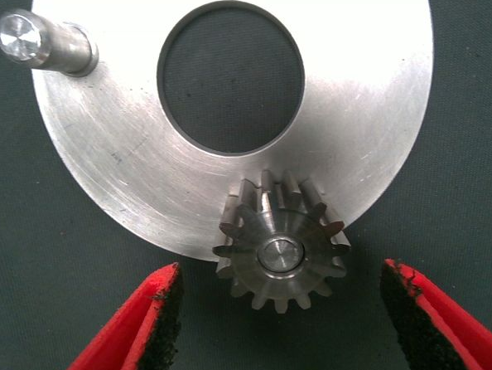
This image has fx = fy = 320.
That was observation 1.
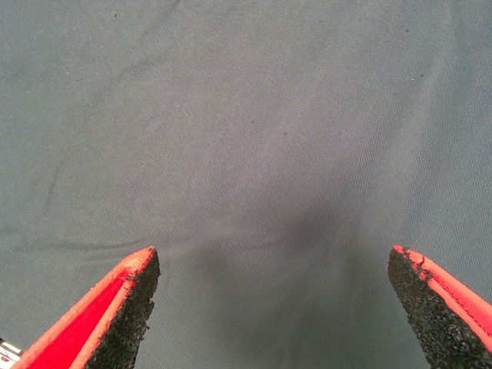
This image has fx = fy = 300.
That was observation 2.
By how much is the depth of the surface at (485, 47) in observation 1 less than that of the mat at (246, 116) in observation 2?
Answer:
4.4 centimeters
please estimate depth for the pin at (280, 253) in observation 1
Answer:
9.7 centimeters
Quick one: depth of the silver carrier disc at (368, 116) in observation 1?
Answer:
11.1 centimeters
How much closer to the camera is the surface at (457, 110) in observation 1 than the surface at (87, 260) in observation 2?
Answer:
4.9 centimeters
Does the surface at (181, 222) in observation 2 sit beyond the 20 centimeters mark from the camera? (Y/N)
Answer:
N
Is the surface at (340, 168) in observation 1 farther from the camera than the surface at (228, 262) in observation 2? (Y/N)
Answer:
N
